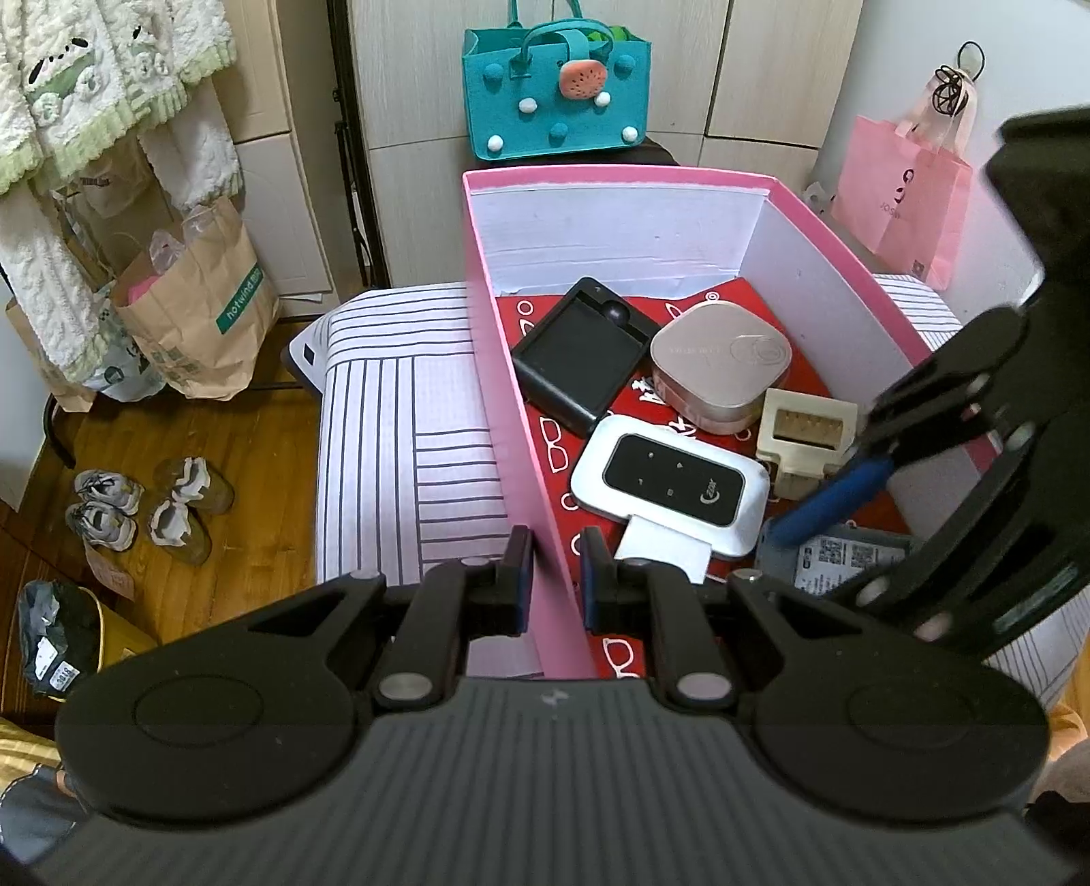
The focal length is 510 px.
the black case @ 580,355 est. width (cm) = 6
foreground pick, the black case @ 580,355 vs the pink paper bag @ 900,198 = black case
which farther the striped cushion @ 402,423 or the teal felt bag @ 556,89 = teal felt bag
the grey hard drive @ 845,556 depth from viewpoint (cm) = 22
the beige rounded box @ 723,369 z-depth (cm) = 27
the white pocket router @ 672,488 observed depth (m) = 0.25
